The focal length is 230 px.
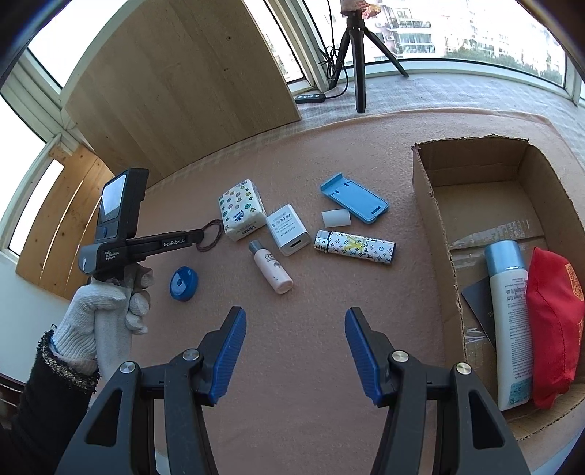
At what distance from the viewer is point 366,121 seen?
0.975 ft

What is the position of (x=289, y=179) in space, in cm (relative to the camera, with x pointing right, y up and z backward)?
(-0.6, 10.3, -30.2)

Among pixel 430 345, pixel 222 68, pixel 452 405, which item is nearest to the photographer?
pixel 452 405

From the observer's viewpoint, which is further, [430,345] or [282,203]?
[282,203]

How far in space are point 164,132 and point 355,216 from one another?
44.8 centimetres

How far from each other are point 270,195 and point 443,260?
0.758 ft

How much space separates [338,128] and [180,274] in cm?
32.3

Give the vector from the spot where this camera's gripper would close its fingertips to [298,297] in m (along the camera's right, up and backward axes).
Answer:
(0.004, -0.007, -0.096)

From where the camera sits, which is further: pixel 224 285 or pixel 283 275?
pixel 224 285

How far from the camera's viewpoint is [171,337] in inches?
10.54

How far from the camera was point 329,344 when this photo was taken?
19.3 cm

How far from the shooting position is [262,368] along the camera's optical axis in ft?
0.676

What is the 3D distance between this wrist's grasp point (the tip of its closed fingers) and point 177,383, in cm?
8.0

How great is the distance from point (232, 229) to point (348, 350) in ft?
0.617

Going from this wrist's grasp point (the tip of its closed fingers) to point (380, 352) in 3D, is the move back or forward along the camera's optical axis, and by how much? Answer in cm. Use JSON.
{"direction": "back", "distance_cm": 4.9}

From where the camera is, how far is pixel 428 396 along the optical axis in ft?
0.201

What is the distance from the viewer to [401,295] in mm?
186

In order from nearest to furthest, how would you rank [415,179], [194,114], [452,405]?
[452,405] < [415,179] < [194,114]

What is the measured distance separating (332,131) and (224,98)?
0.694ft

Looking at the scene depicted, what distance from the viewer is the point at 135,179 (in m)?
0.188

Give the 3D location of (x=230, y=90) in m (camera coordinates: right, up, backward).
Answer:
(-0.115, 0.297, -0.319)

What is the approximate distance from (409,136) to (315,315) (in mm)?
268

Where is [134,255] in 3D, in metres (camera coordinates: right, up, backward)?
(-0.158, -0.001, -0.184)

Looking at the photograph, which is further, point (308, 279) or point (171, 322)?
point (171, 322)

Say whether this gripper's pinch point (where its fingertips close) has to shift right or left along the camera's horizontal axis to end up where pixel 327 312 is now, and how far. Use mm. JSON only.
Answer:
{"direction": "right", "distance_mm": 31}

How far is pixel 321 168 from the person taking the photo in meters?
0.287

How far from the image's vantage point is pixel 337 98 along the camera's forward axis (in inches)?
14.13
